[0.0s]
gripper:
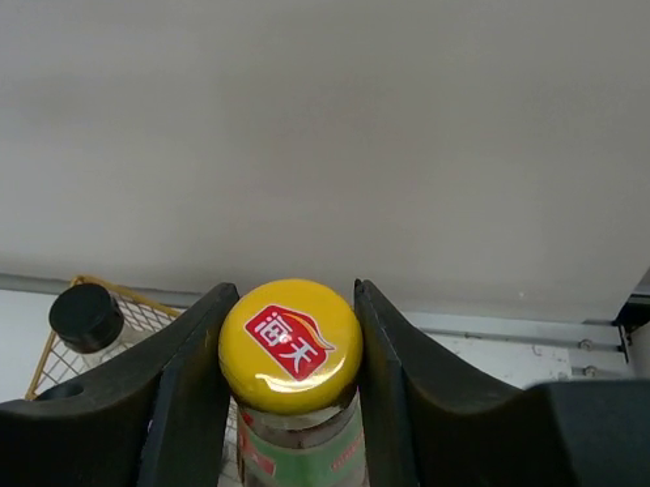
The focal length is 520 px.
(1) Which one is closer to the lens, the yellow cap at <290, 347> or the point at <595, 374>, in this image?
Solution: yellow cap at <290, 347>
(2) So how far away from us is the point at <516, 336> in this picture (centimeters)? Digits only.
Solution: 55.4
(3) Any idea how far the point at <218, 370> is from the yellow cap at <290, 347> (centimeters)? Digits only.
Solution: 1.6
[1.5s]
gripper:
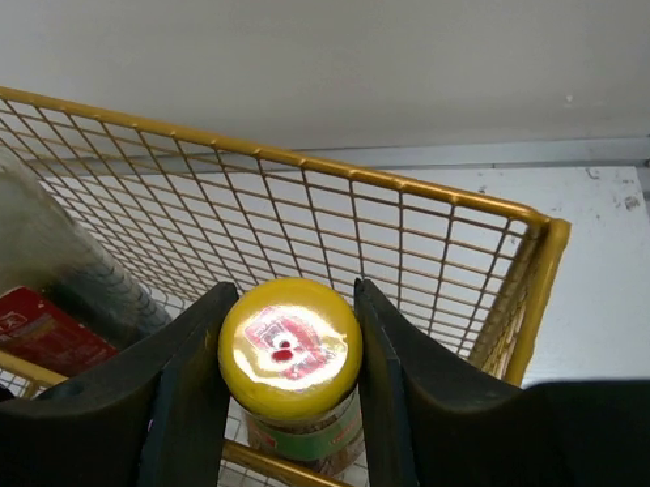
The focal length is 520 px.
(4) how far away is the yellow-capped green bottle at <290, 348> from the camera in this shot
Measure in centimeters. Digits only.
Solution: 11.5
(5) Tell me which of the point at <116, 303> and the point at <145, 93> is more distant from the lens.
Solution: point at <145, 93>
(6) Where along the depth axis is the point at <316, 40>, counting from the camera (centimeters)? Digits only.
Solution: 34.9
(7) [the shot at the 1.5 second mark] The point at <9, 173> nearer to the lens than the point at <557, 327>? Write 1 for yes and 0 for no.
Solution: 1
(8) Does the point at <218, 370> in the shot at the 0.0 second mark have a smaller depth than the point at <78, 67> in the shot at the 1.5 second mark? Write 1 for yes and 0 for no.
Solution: 1
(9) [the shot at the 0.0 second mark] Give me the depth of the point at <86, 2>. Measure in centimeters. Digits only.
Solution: 34.4
